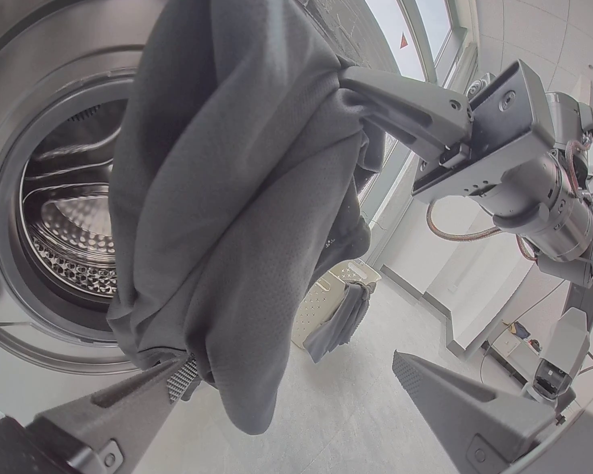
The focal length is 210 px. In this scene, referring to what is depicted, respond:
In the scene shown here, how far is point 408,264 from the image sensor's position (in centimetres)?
224.4

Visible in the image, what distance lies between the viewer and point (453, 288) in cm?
204.5

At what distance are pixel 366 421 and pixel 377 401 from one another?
0.135 metres

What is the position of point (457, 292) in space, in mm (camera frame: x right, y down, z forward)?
(1865, 610, 2010)

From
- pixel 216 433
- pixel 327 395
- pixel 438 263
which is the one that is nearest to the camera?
pixel 216 433

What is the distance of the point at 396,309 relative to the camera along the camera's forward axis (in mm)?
1627

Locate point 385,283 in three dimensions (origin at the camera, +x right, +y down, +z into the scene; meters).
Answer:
(0.963, 0.496, 2.121)

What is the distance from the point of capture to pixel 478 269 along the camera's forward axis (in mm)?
1866

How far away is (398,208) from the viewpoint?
2.015 m

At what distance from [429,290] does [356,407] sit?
2155 mm

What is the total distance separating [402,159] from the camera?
1.839 m

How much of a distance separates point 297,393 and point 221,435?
28.7 cm

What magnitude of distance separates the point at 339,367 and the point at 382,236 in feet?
5.251

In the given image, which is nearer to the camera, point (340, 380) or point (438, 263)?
point (340, 380)

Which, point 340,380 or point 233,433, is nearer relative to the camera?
point 233,433

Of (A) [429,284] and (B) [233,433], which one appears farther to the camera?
(A) [429,284]

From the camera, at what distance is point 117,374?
0.219 m

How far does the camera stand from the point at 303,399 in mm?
569

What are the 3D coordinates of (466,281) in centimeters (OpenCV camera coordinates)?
(193.0, 47.2, 194.3)

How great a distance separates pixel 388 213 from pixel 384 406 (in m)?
1.764

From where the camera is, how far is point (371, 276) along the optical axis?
955 millimetres

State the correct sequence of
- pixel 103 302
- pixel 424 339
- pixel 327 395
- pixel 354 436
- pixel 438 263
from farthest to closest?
pixel 438 263 → pixel 424 339 → pixel 327 395 → pixel 354 436 → pixel 103 302

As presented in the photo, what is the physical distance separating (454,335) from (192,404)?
2022mm
